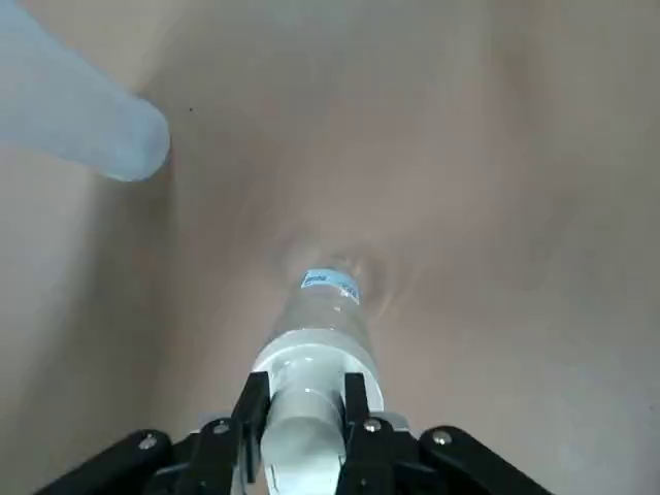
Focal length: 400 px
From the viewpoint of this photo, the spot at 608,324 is 405mm away.
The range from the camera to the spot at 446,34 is 412mm.
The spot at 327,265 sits 416mm from the camera.
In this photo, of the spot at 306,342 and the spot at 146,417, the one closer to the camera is the spot at 306,342.
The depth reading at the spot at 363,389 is 134mm.
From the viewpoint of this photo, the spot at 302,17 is 418mm away.
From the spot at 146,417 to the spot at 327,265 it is 253mm.
